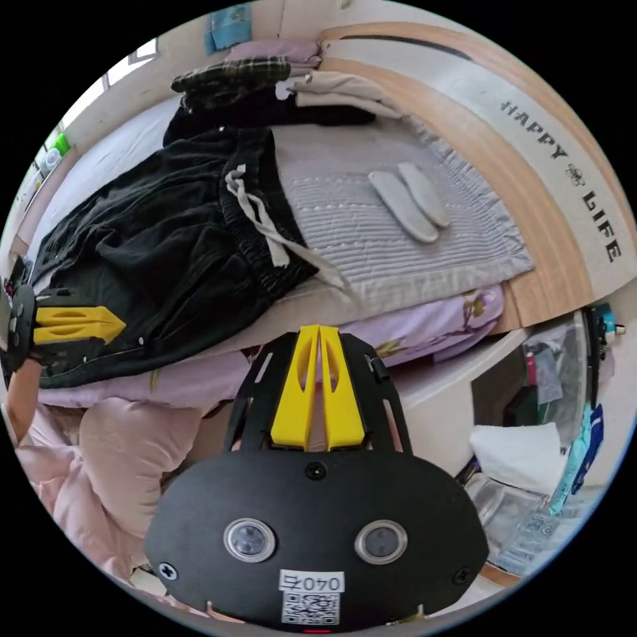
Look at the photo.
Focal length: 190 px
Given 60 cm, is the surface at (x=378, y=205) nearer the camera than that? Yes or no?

Yes

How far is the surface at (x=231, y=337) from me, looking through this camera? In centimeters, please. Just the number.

18.2

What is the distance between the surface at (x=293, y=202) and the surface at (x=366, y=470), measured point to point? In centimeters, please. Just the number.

27.7

